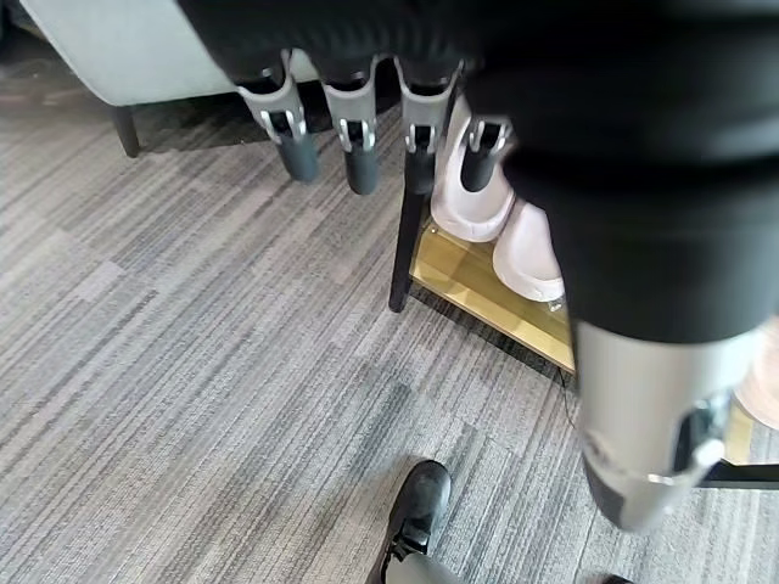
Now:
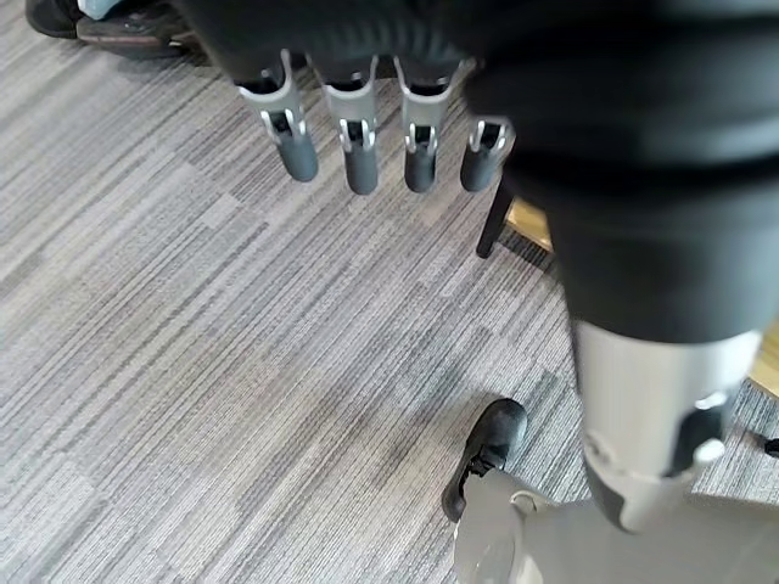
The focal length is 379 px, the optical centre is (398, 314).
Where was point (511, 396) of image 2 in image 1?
[433, 456]
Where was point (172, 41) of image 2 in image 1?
[46, 101]
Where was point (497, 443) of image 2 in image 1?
[420, 515]
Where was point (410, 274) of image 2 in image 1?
[322, 335]
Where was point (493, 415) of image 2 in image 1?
[416, 481]
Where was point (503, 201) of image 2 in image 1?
[404, 259]
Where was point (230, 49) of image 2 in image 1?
on the gripper
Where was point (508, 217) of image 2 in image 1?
[412, 273]
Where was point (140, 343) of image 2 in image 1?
out of view
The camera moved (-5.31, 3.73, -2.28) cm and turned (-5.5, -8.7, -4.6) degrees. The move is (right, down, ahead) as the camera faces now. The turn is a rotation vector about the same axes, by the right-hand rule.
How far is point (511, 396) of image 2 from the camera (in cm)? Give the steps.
Same point in image 1: (433, 456)
Lens distortion: small
With the camera's turn undone = (433, 456) rotated by (5.5, 8.7, 4.6) degrees = (480, 423)
Disparity in x = 480 - 511 = -31 px
Pixels from centre = 480 - 398 = 82 px
Depth = (focal length * move right - pixels from centre * move ahead) / disparity = (379 * (-5.31) - 82 * (-2.28)) / (-31) = (-2012.49 - (-186.96)) / (-31) = -1825.53 / (-31) = 58.9 cm
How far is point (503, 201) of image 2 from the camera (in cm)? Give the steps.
Same point in image 1: (404, 259)
Lens distortion: small
With the camera's turn undone = (404, 259) rotated by (5.5, 8.7, 4.6) degrees = (469, 223)
Disparity in x = 469 - 503 = -34 px
Pixels from centre = 469 - 398 = 71 px
Depth = (focal length * move right - pixels from centre * move ahead) / disparity = (379 * (-5.31) - 71 * (-2.28)) / (-34) = (-2012.49 - (-161.88)) / (-34) = -1850.61 / (-34) = 54.4 cm
